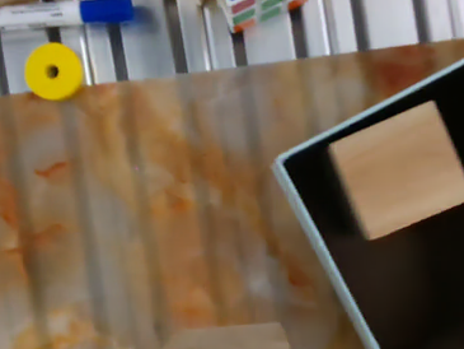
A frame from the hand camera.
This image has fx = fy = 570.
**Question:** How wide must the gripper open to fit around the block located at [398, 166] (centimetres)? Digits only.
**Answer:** 6.3

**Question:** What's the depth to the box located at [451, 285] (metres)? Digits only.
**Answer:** 0.318

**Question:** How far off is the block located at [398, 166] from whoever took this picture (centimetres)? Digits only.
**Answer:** 31.4

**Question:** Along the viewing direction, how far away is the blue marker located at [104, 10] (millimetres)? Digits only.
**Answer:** 362

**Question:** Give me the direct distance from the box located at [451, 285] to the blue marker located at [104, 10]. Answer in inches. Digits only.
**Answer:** 10.5

